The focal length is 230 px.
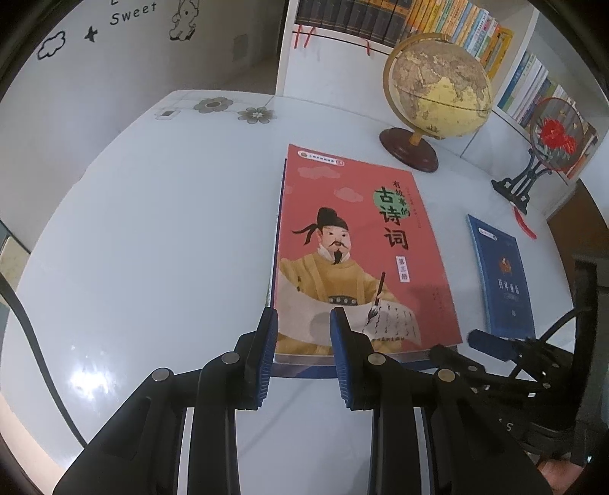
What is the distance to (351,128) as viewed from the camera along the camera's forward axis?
421 millimetres

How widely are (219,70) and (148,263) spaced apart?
2555 mm

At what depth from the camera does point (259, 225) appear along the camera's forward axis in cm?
26.1

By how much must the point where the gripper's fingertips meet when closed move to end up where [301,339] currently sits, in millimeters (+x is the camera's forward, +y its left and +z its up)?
(21, 0, -23)

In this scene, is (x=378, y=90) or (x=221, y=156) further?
(x=378, y=90)

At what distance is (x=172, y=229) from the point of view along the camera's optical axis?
24.0 cm

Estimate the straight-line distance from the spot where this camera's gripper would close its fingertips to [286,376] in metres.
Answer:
0.056

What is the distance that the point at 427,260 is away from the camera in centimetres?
20.9

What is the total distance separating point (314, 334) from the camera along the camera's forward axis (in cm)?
15.6

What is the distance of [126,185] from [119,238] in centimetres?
9.8

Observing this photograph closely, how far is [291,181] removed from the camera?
222 mm

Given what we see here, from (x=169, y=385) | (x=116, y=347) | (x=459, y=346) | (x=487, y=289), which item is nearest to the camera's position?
(x=169, y=385)

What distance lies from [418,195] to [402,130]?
26.4 cm

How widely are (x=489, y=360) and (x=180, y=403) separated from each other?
34.2 cm

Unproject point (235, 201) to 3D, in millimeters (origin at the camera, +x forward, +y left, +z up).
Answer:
(275, 82, 65)

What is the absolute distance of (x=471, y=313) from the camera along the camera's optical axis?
248 millimetres

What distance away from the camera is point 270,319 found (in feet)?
0.361

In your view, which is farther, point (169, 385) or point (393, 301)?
point (393, 301)

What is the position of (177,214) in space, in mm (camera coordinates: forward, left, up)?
(251, 151, 48)

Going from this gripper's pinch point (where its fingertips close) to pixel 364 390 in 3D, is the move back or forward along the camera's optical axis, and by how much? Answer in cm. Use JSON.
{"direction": "back", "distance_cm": 6.5}

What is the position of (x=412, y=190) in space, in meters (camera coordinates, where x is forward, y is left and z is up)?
(0.258, -0.135, 0.077)

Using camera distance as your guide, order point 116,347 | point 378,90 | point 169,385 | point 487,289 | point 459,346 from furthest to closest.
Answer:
1. point 378,90
2. point 487,289
3. point 459,346
4. point 116,347
5. point 169,385

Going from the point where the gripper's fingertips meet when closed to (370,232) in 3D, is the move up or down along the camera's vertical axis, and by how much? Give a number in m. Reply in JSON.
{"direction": "up", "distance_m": 0.055}

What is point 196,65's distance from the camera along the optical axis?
139.0 centimetres

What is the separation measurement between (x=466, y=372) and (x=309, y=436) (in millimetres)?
138

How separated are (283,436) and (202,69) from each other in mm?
2455

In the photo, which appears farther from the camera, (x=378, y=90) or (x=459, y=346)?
(x=378, y=90)
